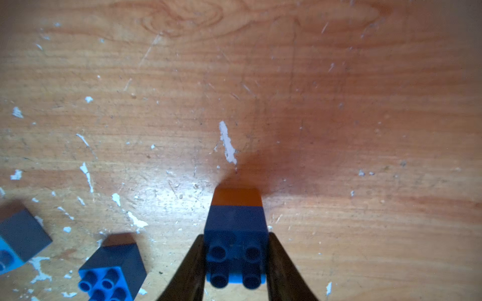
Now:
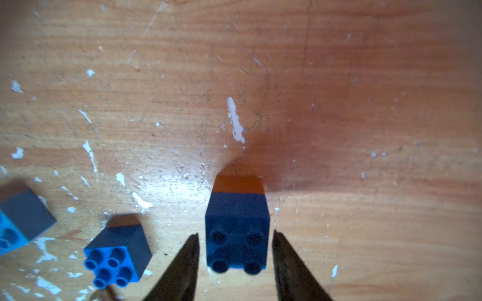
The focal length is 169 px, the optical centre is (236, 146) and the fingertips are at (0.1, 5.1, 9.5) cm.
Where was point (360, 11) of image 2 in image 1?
[341, 43]
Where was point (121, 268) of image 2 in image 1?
[115, 288]
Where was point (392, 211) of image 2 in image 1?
[382, 228]
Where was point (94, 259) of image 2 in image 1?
[89, 280]
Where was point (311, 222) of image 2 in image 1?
[303, 240]
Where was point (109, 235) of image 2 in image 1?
[105, 255]
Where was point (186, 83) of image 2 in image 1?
[179, 108]
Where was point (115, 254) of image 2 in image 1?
[109, 275]
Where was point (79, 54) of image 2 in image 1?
[78, 82]
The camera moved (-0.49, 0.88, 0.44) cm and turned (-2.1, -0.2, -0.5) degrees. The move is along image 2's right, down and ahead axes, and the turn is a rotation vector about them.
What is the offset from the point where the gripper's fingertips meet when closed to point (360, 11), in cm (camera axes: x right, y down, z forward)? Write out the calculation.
Match in image 1: (341, 43)
Lens distortion: small
With the camera's turn undone = (341, 43) rotated by (2.1, 0.2, 0.5) degrees = (345, 35)
Parallax in y = 35 − 11 = 24 px
Pixels from centre = 35 − 146 = -111 px
Depth = (focal length × move down − pixels from centre × move ahead) / parallax = (169 × 0.88 − (-111) × 0.44) / 24 = (148.72 − (-48.84)) / 24 = 197.56 / 24 = 8.2 cm
Right of the camera ≈ 6.1 cm
Down from the camera ≈ -6.2 cm
From the fingertips = (right, down, depth) − fingertips = (6.1, -6.2, 8.2) − (0.1, 5.1, 9.5) = (6.0, -11.3, -1.3) cm
If I closed now, would that point be between the fingertips? no
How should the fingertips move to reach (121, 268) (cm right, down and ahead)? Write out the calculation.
Match in image 1: (115, 288)
Lens distortion: small
With the camera's turn undone = (115, 288) rotated by (2.1, 0.2, 0.5) degrees = (118, 276)
Parallax in y = 276 − 268 = 8 px, too small to triangulate
Depth by eye ≈ 12.0 cm
Right of the camera ≈ -8.2 cm
Down from the camera ≈ 8.1 cm
From the fingertips = (right, down, depth) − fingertips = (-8.2, 8.1, 12.0) − (0.1, 5.1, 9.5) = (-8.3, 3.0, 2.5) cm
If I closed now, would that point be between the fingertips? no
